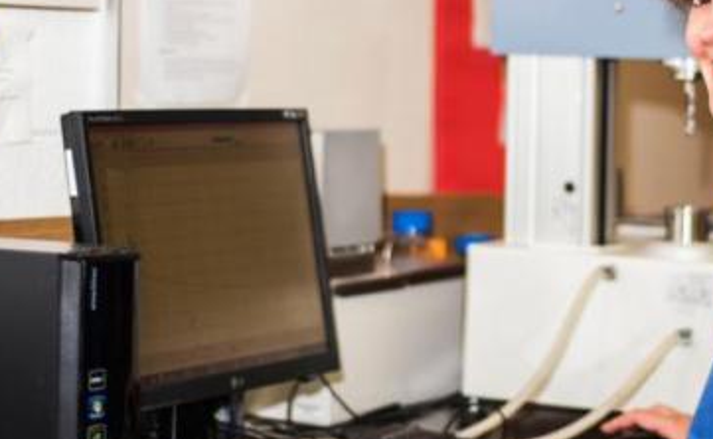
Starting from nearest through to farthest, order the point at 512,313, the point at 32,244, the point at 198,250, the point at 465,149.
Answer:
1. the point at 32,244
2. the point at 198,250
3. the point at 512,313
4. the point at 465,149

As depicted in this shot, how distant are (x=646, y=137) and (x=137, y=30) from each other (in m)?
1.49

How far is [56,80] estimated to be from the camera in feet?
7.00

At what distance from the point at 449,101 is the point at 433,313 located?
0.56 m

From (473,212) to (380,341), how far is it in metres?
0.59

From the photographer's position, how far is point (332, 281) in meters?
2.30

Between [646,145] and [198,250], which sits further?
[646,145]

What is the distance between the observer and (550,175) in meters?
2.40

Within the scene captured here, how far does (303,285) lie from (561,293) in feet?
1.34

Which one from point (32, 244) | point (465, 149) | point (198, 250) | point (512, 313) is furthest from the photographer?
point (465, 149)

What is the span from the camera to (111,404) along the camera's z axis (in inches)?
63.5

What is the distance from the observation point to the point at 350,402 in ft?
7.62

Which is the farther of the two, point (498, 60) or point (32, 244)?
point (498, 60)

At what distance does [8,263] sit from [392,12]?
4.24ft

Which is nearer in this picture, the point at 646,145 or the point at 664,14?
the point at 664,14

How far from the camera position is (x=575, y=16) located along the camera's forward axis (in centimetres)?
230

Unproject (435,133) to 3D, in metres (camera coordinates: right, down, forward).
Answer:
(0.14, -0.15, 2.89)

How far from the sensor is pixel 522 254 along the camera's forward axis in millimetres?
2366

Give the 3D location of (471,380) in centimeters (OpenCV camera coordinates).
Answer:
(16, 23, 240)

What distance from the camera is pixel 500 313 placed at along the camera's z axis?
237cm

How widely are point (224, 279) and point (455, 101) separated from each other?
1.04 meters

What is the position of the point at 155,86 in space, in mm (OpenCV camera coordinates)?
(-267, -178, 2276)

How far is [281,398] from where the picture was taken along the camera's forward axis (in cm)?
233
